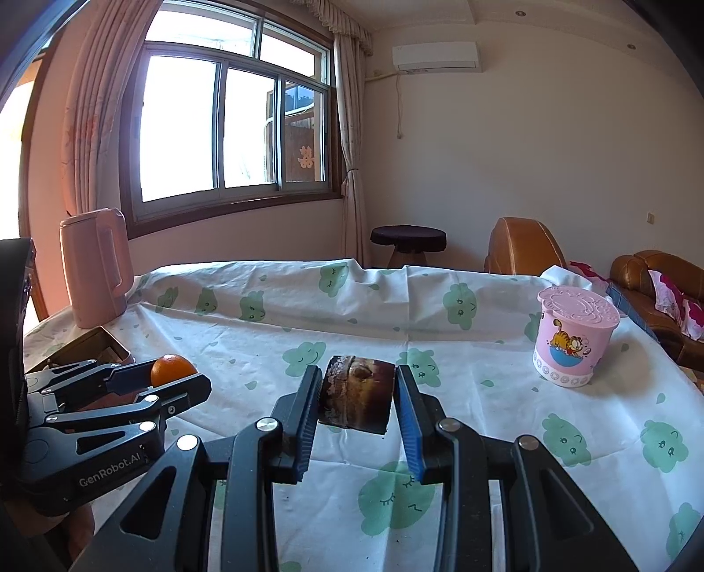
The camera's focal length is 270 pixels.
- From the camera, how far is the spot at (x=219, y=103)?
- 42.9 inches.
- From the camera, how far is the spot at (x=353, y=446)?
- 7.0 inches.
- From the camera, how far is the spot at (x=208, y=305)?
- 15.2 inches.
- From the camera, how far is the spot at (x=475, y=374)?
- 9.9 inches.
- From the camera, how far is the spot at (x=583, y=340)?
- 7.4 inches.
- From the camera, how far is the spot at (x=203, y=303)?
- 15.3 inches.
